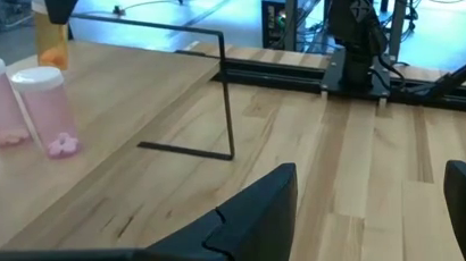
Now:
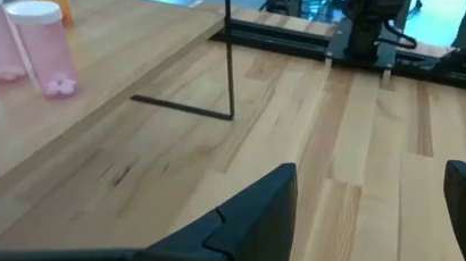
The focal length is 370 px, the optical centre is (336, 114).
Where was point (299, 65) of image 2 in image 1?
[296, 99]
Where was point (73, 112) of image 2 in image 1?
[75, 171]
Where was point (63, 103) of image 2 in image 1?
[66, 162]
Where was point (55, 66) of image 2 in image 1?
[57, 127]
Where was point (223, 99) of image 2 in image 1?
[222, 139]
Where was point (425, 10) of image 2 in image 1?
[418, 32]
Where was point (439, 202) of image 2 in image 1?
[442, 229]
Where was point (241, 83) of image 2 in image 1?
[239, 122]
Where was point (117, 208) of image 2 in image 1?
hidden
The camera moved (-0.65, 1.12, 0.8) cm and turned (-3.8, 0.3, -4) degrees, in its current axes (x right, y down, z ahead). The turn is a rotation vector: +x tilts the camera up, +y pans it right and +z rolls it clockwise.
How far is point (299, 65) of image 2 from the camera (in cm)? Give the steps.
Match in image 1: (296, 99)
Lens distortion: small
With the camera's turn undone = (296, 99) rotated by (3.8, -0.3, 4) degrees = (296, 71)
Shift in y = 71 − 65 = 6 px, too small to triangulate
Depth ≈ 66.0 cm
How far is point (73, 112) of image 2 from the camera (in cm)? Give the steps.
Match in image 1: (75, 171)
Lens distortion: small
With the camera's turn undone = (75, 171) rotated by (3.8, -0.3, 4) degrees = (71, 128)
Shift in y = 128 − 112 = 16 px
Pixels from centre = 128 − 114 = 14 px
Depth = (focal length × move down − pixels from centre × move ahead) / shift = (370 × 1.12 − 14 × 0.8) / 16 = (414.4 − 11.2) / 16 = 403.2 / 16 = 25.2 cm
